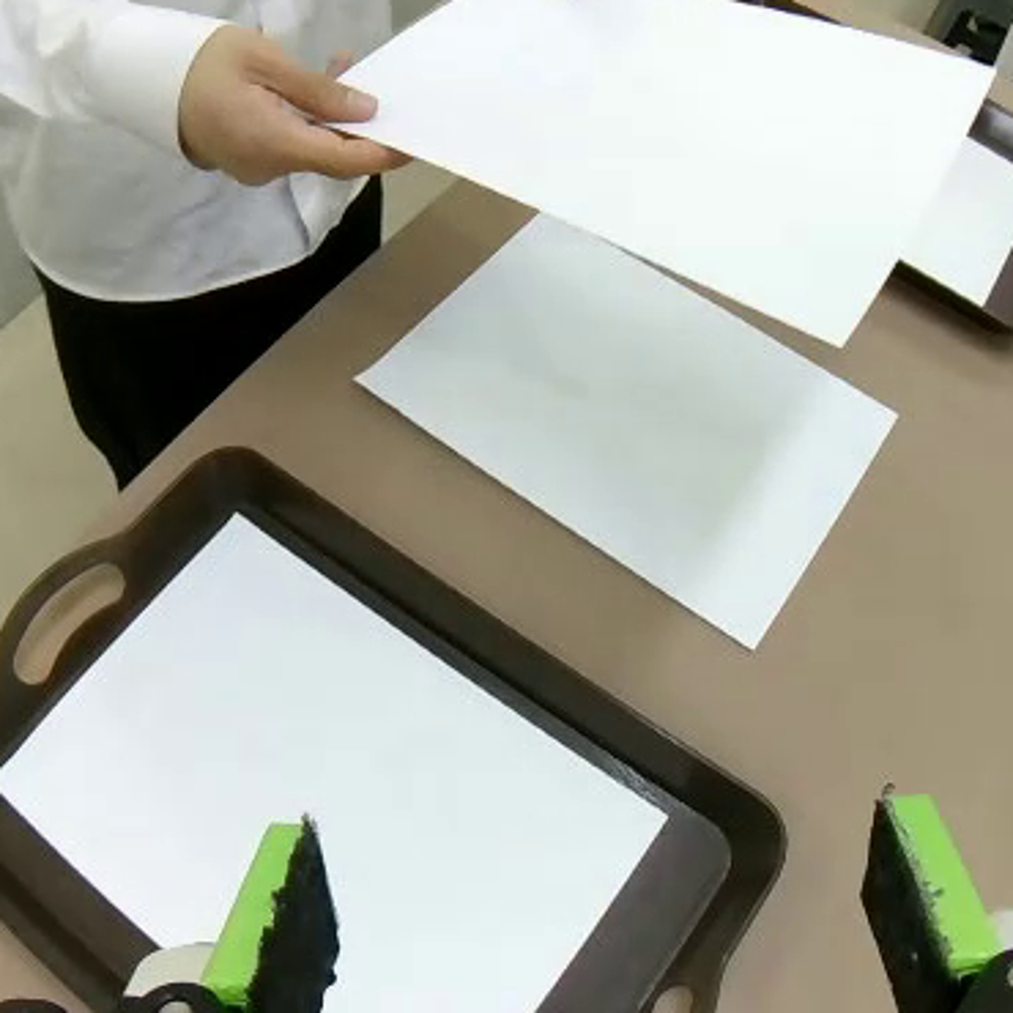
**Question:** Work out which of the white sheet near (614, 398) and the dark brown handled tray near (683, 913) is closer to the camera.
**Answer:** Between the dark brown handled tray near (683, 913) and the white sheet near (614, 398), the nearer to the camera turns out to be the dark brown handled tray.

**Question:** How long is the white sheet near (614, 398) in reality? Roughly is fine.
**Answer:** Based on the photo, the length of the white sheet near (614, 398) is estimated at 29 cm.

